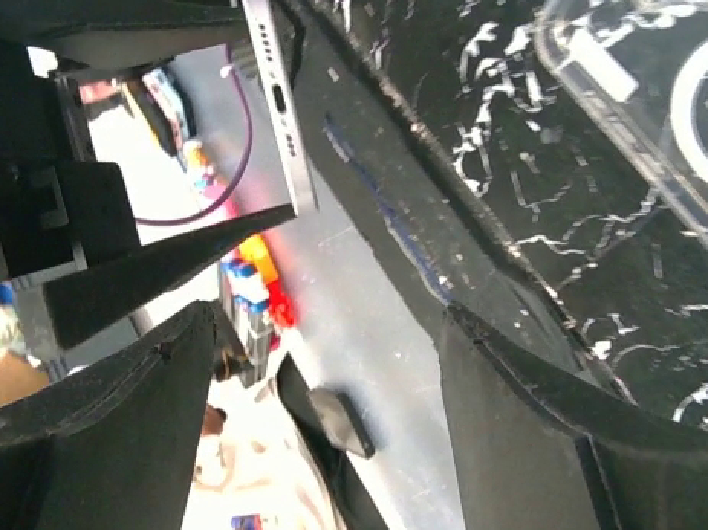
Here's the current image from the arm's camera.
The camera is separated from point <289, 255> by 67 centimeters.
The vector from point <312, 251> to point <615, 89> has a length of 40 centimeters.
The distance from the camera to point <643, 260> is 24 centimeters.
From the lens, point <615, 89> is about 21 centimeters away.
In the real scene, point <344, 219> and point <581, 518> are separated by 42 centimeters, point to point.
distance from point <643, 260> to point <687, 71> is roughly 8 centimeters
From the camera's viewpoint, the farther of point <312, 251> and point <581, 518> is point <312, 251>.
